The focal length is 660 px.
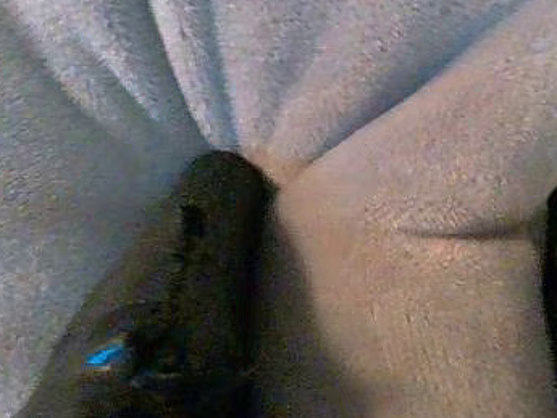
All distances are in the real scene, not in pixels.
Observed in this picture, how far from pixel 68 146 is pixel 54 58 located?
0.039 ft

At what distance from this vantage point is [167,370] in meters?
0.065

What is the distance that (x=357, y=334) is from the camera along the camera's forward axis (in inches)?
2.96

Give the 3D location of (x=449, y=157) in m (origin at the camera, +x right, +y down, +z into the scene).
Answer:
(0.019, -0.006, 0.072)

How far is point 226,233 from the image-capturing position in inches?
3.25

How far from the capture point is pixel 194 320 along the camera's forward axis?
2.75 inches

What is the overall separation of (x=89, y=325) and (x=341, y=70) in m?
0.040

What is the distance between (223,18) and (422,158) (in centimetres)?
2.9

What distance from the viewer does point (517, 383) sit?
71 millimetres

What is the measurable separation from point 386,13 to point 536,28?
0.016 metres

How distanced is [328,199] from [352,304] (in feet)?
0.045

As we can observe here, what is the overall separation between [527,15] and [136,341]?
0.052 metres

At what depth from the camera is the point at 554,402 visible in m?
0.073

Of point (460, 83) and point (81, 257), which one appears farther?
point (81, 257)

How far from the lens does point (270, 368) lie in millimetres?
80

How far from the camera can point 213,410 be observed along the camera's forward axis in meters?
0.070

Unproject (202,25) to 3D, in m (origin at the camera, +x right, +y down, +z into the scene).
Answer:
(-0.009, -0.022, 0.078)

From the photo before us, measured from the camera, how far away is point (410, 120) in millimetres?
75

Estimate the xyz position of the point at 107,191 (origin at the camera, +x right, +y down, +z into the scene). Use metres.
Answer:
(-0.024, -0.003, 0.094)

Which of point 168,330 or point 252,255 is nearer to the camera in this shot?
point 168,330
